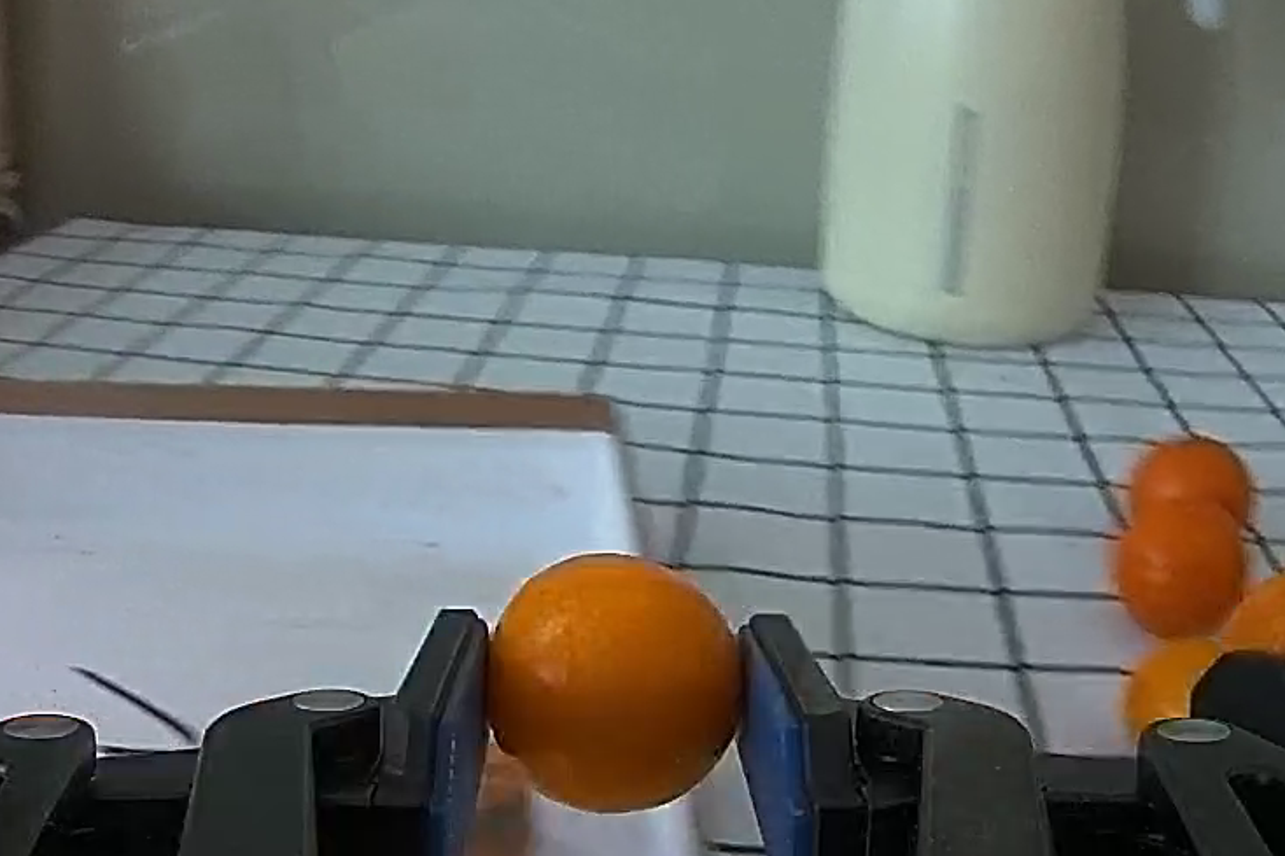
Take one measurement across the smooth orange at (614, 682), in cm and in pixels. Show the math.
Actual size ≈ 2.9 cm
Opposite edges: (614, 554), (614, 811)
Size in the image = 811 − 554 = 257 px
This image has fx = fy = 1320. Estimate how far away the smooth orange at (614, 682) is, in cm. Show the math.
Distance from the camera = focal length × actual size / size in the image = 1320 × 2.9 / 257 = 14.9 cm
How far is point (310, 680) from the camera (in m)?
0.31
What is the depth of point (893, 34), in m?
0.54
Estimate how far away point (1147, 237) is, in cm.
67.2
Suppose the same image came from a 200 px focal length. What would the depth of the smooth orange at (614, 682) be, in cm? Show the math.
Distance from the camera = focal length × actual size / size in the image = 200 × 2.9 / 257 = 2.3 cm
